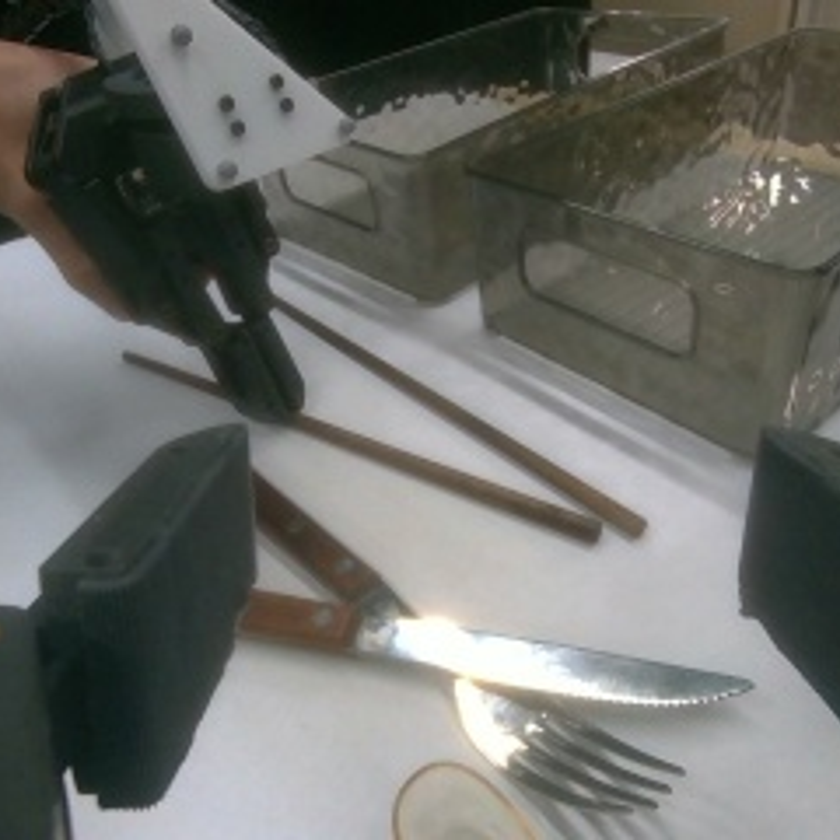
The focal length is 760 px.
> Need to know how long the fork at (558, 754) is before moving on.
My estimate is 55 millimeters.
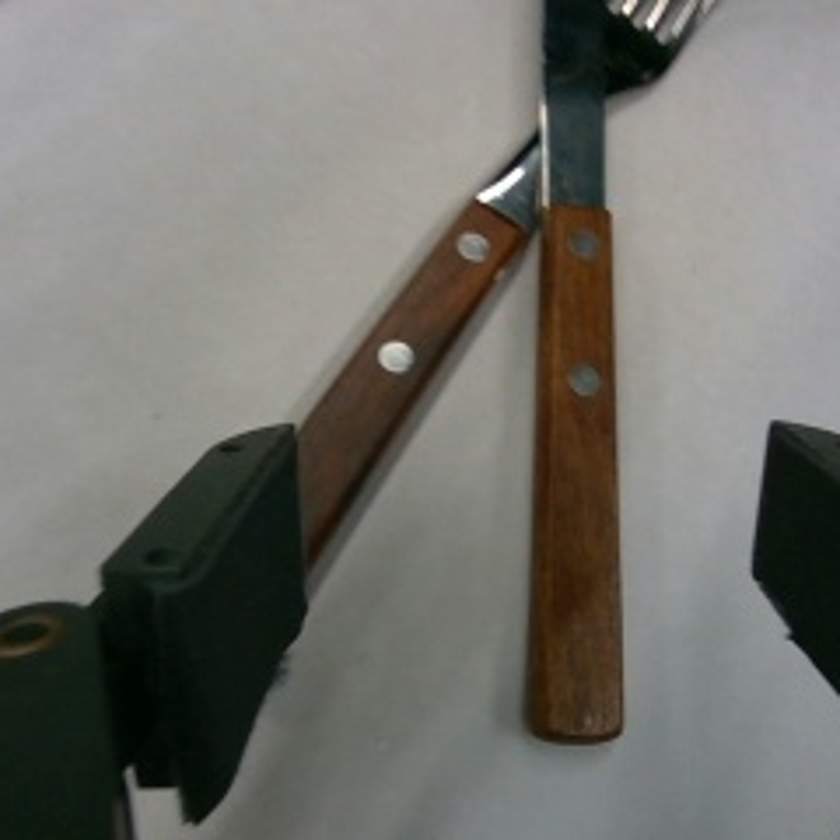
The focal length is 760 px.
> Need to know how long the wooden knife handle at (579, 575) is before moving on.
My estimate is 97 millimeters.
